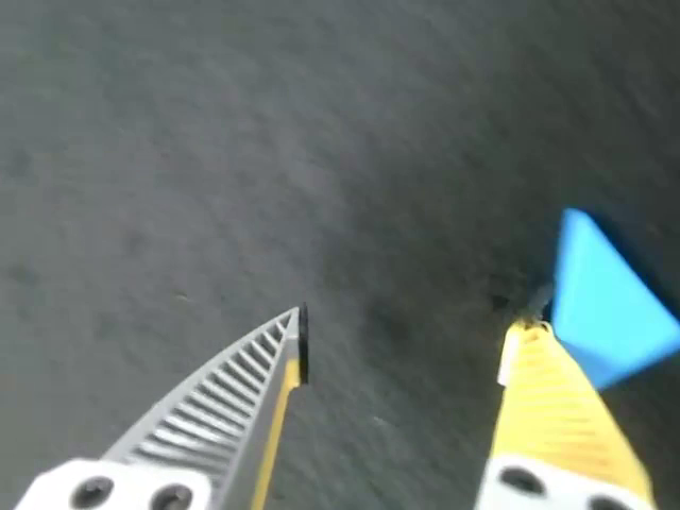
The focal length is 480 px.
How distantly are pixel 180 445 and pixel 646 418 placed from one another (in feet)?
0.318

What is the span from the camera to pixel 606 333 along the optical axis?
107mm

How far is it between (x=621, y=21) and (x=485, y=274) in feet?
0.194

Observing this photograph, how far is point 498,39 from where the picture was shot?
106 millimetres

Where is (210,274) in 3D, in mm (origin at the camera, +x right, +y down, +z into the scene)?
(-34, 7, 141)

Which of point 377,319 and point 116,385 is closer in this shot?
point 377,319

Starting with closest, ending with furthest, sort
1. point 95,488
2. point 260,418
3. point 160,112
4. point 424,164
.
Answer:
point 95,488 → point 260,418 → point 424,164 → point 160,112

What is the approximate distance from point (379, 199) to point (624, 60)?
59mm

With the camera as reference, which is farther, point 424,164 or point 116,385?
point 116,385

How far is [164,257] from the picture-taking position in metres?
0.145

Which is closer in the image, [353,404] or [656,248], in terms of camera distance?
[656,248]

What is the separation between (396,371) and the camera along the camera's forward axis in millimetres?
125

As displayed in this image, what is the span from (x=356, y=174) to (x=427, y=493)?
0.273ft

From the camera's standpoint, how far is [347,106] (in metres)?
0.120

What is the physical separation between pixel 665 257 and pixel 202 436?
99 millimetres

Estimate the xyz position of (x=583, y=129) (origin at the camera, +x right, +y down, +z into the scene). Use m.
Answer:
(0.054, -0.026, 0.103)

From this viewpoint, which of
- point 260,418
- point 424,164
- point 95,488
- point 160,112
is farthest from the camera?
point 160,112

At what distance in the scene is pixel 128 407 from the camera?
6.24 inches

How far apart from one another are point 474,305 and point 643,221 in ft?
0.129

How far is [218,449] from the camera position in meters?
0.083

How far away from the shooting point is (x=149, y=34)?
137 millimetres

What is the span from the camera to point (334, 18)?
11.7cm

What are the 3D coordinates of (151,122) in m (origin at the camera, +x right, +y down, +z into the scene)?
(-0.051, -0.037, 0.140)
